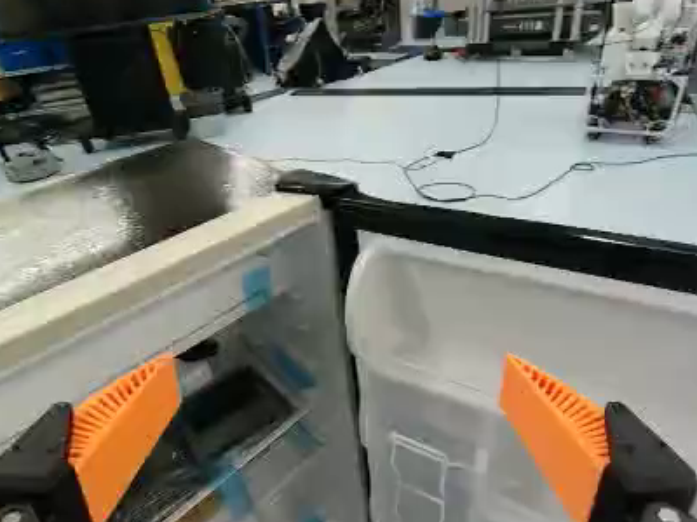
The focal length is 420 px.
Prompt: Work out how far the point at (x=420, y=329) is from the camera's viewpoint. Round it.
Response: ~0.5 m.

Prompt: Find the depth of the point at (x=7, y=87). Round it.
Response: ~3.7 m.

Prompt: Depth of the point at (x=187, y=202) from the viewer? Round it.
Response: ~0.5 m.

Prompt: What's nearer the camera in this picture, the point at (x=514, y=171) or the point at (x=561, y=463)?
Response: The point at (x=561, y=463).

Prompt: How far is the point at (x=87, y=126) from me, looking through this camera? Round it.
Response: ~3.7 m.

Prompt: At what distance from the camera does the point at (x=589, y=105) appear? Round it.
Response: ~2.9 m.

